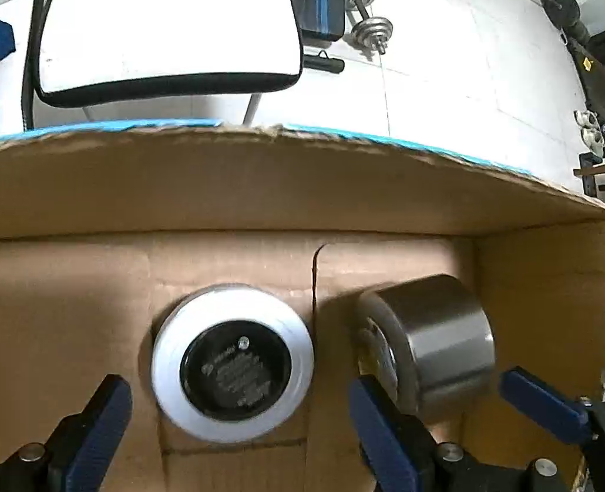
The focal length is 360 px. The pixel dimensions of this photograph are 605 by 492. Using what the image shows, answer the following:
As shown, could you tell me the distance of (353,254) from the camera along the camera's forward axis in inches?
8.20

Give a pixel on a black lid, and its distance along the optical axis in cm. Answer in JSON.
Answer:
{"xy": [232, 370], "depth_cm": 16.3}

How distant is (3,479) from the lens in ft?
0.155

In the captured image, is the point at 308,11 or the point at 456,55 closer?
the point at 308,11

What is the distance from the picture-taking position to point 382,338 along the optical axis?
160 mm

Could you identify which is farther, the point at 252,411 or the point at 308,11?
the point at 308,11

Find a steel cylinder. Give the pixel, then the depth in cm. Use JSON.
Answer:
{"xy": [430, 341], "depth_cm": 14.5}

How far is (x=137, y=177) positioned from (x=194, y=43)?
496 mm

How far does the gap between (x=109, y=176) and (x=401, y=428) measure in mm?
119

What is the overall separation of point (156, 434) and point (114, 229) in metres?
0.118

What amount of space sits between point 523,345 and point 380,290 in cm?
10.6

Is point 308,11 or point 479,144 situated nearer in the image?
point 308,11

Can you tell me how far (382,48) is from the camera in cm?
100.3

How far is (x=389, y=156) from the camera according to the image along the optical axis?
0.348 ft

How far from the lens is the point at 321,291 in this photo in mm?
201

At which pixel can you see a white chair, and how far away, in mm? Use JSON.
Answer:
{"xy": [172, 12], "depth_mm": 483}

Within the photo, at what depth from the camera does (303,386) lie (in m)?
0.177

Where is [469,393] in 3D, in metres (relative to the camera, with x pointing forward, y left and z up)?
(0.144, -0.079, -0.064)

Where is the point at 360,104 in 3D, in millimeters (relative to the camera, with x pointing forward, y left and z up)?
(1049, -192, 435)

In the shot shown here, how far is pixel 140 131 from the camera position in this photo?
0.266ft

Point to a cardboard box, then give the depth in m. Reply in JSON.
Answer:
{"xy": [177, 188], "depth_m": 0.122}
